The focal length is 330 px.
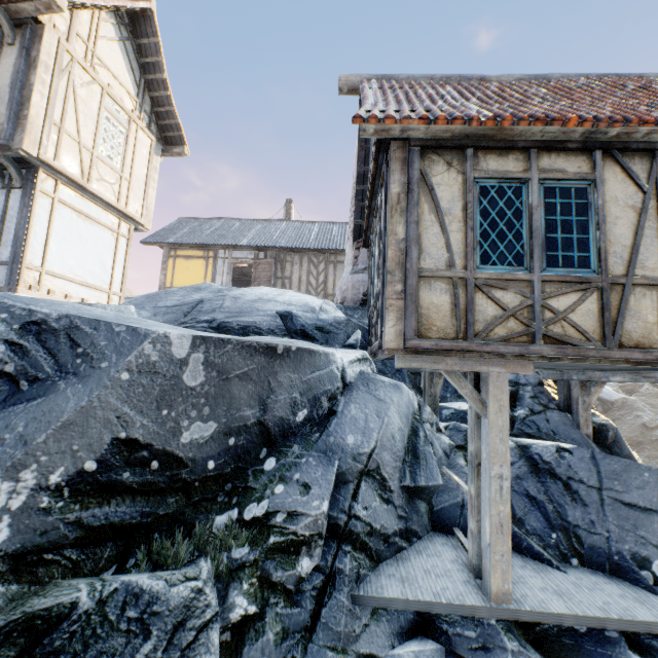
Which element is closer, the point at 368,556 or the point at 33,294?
the point at 368,556

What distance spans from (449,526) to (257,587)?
375cm

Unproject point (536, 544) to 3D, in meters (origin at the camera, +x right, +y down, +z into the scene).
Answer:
(3.26, 3.39, 5.18)

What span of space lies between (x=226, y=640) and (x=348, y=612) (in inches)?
56.6

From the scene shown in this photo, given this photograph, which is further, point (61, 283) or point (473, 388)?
point (61, 283)

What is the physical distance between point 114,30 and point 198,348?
11.3 metres

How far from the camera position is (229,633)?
3.37 meters

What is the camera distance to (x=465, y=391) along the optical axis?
4.43 m

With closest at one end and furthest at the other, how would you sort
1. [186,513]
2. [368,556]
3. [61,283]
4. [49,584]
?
[49,584] < [186,513] < [368,556] < [61,283]

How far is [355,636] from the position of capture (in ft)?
13.0

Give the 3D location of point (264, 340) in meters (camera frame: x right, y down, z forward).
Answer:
(-0.88, 0.16, 4.48)

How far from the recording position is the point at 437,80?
7.01m

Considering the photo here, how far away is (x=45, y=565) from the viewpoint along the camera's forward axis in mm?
2844

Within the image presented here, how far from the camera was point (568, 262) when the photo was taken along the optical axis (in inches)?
172

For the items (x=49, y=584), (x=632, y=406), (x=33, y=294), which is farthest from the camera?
(x=632, y=406)

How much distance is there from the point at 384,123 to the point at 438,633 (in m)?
7.18

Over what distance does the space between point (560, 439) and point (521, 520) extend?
2.58 meters

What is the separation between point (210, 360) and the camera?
366cm

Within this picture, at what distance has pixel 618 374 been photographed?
247 inches

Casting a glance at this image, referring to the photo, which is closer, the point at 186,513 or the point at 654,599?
the point at 186,513

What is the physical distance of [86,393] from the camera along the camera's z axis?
9.47 ft

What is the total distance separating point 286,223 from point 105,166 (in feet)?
38.5

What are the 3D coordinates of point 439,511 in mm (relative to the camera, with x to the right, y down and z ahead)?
(2014, 3326, 5996)
